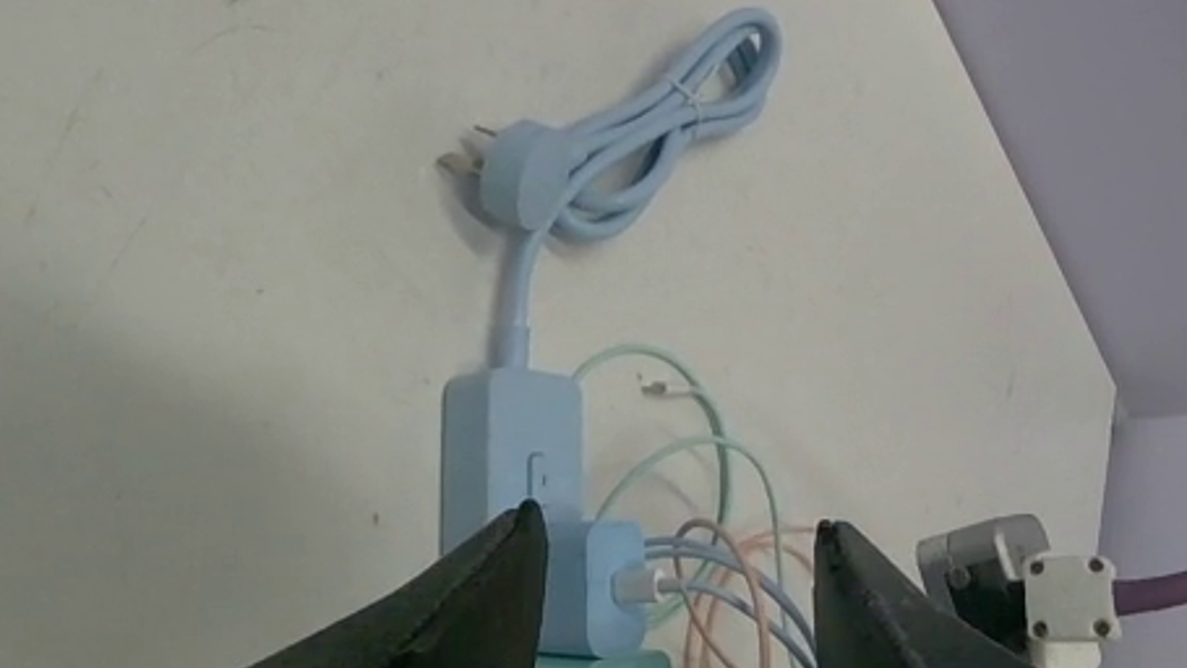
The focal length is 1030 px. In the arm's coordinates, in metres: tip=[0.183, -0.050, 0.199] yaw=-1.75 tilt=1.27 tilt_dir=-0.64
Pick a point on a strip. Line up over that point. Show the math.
Strip: pixel (510, 437)
Spot straight below the gripper: (76, 540)
Gap right in the picture: about 0.121 m
Gap up in the picture: about 0.037 m
Picture right, in the arm's axes = (cos(yaw), sin(yaw)) = (cos(-1.75), sin(-1.75)) = (-0.178, -0.984)
Picture up, in the arm's axes = (-sin(yaw), cos(yaw)) = (0.984, -0.178)
Move = gap right * picture right + gap up * picture up = 0.121 * (-0.178, -0.984) + 0.037 * (0.984, -0.178) = (0.015, -0.126) m
Goal = tip + move = (0.183, -0.050) + (0.015, -0.126) = (0.198, -0.176) m
Length of the move = sqrt(0.015^2 + (-0.126)^2) = 0.127 m
Lined up to begin with (within 0.02 m)? 0.127 >= 0.02, so no
